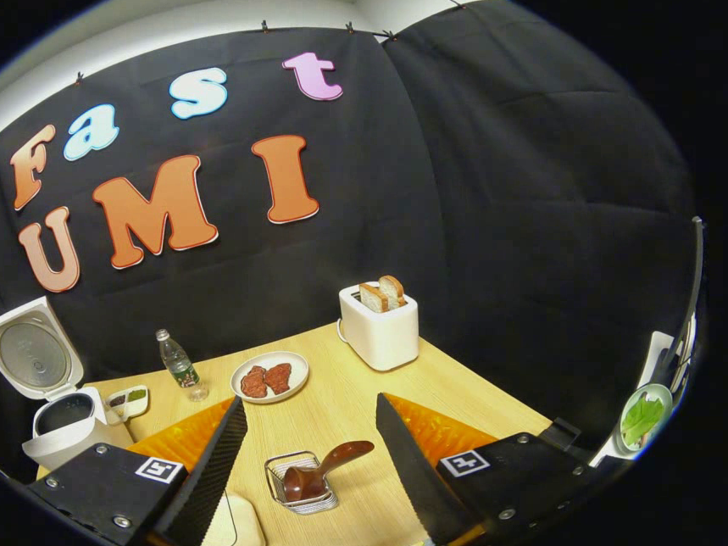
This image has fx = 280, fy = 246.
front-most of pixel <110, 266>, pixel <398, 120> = pixel <110, 266>
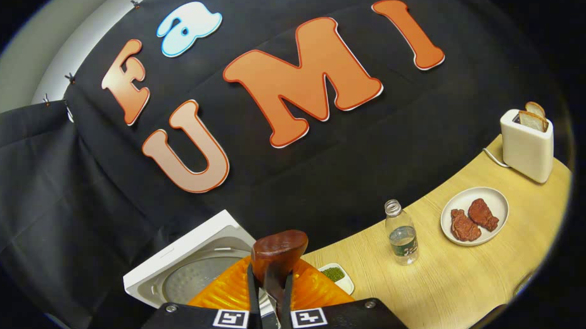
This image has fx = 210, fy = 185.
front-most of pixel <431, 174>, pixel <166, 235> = pixel <431, 174>
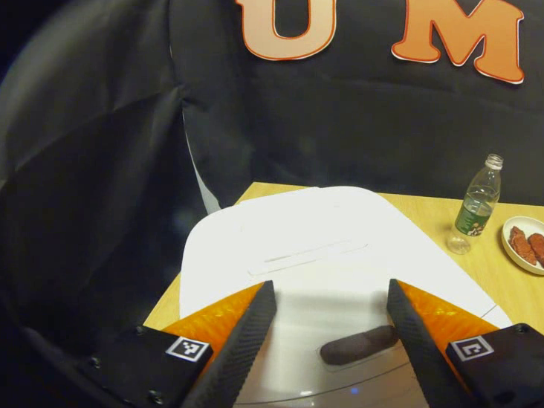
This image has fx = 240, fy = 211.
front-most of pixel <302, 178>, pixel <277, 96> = pixel <277, 96>
